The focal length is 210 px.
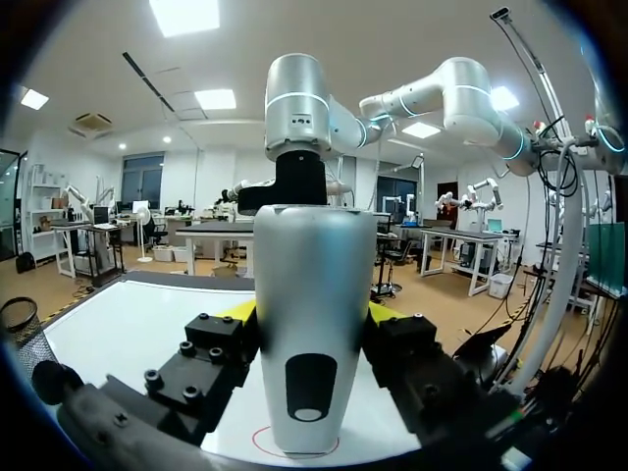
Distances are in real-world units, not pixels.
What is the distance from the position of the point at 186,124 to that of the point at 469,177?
6.875 m

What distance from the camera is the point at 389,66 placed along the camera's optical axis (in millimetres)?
1678

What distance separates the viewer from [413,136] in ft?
12.377

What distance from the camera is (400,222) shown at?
4.288m

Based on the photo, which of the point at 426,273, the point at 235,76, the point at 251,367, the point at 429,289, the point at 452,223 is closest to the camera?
the point at 251,367

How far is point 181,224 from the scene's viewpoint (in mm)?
3375

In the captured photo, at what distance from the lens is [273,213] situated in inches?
3.14

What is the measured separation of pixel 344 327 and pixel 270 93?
0.314m

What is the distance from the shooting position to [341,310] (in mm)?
79

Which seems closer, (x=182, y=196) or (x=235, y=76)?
(x=235, y=76)

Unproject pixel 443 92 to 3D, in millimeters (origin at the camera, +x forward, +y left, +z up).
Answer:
(315, -283, 298)

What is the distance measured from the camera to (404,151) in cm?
460.7

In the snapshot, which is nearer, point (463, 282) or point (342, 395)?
point (342, 395)

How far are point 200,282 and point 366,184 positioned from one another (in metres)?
5.256

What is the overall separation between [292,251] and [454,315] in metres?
2.281

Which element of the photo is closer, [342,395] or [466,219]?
[342,395]

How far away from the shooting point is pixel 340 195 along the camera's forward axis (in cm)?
202.8

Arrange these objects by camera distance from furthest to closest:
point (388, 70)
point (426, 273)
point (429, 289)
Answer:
point (426, 273) > point (429, 289) > point (388, 70)

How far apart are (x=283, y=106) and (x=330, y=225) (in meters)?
0.243

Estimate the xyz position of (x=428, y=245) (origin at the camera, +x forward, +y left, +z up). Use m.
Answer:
(2.985, -1.851, -0.274)

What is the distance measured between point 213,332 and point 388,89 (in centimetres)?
304.3

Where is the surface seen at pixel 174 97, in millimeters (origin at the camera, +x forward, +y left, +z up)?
(2072, 2051, 1932)

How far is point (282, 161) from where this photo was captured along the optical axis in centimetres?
25.6
